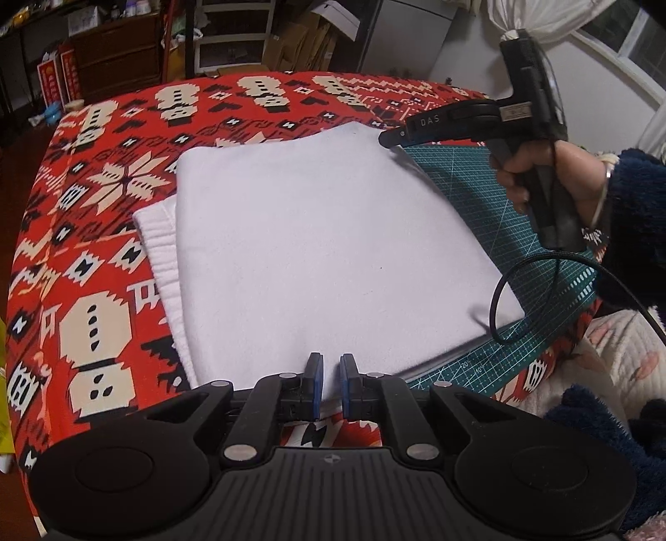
the spot at pixel [113, 343] z-depth - 167 mm.
extra depth of the spot at pixel [448, 315] over the spot at pixel [172, 301] - 29 mm.
camera depth of the spot at pixel [308, 83] - 430 mm.
range to the spot at pixel [81, 386] - 145 mm.
sensor-to-spot at pixel [561, 153] distance - 171 mm.
the spot at pixel [86, 398] range from camera - 142 mm.
